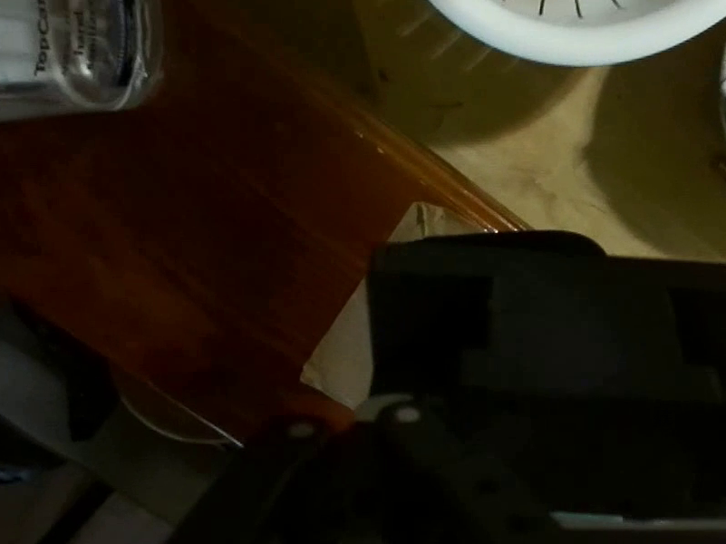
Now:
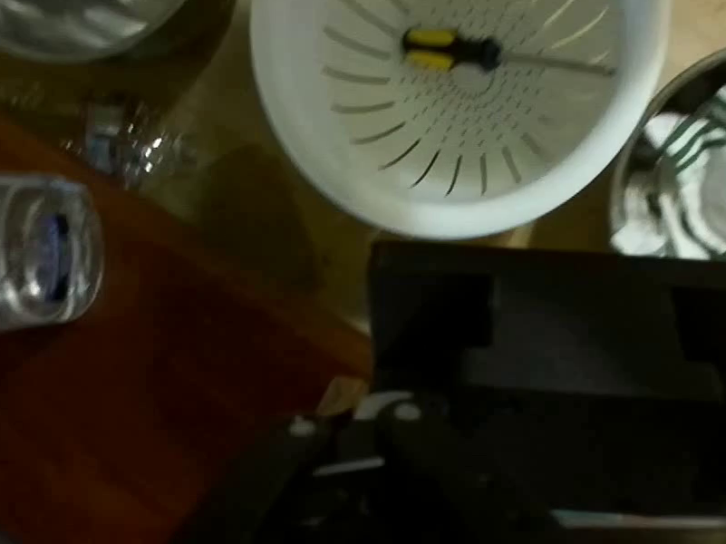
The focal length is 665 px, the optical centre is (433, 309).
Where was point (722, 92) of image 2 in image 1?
out of view
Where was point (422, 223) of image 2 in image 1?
[529, 43]
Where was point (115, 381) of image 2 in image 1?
[170, 183]
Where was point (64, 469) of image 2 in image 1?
[112, 270]
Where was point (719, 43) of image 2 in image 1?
out of view
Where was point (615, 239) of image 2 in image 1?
out of view
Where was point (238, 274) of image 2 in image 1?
[314, 78]
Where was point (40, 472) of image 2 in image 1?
[85, 271]
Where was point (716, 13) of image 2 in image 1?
out of view
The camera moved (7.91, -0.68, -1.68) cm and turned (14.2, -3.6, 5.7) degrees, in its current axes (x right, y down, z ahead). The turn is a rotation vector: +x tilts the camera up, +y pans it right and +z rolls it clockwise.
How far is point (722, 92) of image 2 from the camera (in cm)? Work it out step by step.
Match in image 1: out of view, so can't triangulate
Depth by eye ≈ 46.3 cm
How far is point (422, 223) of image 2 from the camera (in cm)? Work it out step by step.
Match in image 1: (529, 43)
Lens distortion: small
Corrected for the turn = (529, 43) rotated by (-14.2, 3.6, -5.7) degrees = (547, 209)
Disparity in x = 547 - 422 = 125 px
Pixels from centre = 547 - 433 = 114 px
Depth = (focal length * move right - pixels from centre * move ahead) / disparity = (665 * 7.91 - 114 * (-1.68)) / 125 = (5260.15 - (-191.52)) / 125 = 5451.67 / 125 = 43.6 cm
